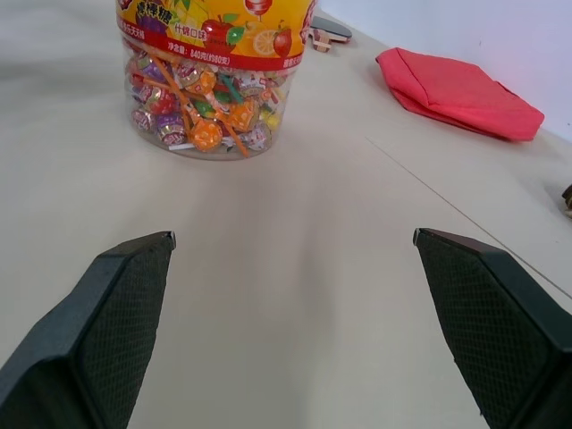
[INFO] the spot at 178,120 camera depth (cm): 24.6
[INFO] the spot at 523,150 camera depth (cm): 46.2
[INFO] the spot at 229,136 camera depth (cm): 25.4
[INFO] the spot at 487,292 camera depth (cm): 6.9
